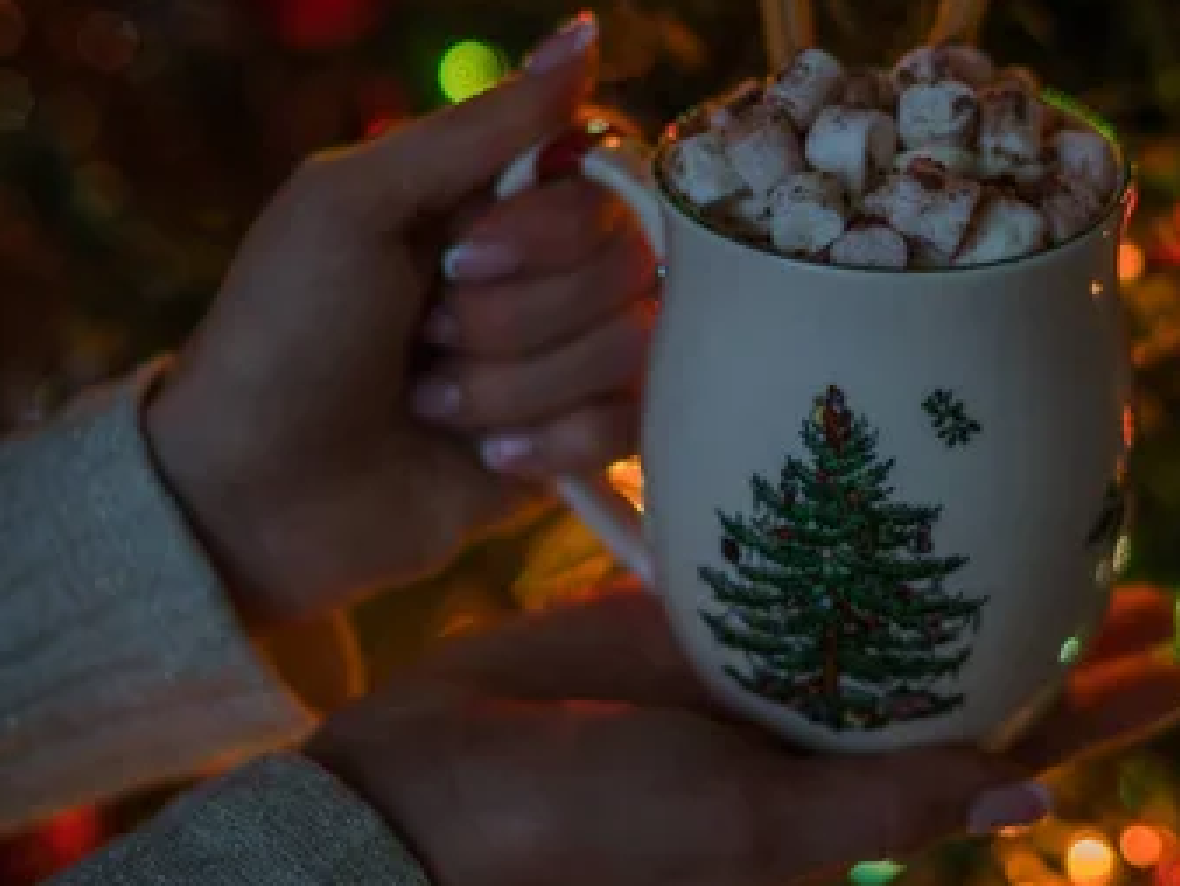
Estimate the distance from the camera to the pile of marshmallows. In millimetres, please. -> 515
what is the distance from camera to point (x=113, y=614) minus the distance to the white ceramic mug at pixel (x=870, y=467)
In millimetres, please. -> 113
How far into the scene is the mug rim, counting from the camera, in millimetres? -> 495
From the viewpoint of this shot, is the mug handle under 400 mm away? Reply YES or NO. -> NO.
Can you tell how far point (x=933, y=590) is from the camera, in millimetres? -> 522
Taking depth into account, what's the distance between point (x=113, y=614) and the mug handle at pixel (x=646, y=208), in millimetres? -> 153
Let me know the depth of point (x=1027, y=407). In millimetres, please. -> 512
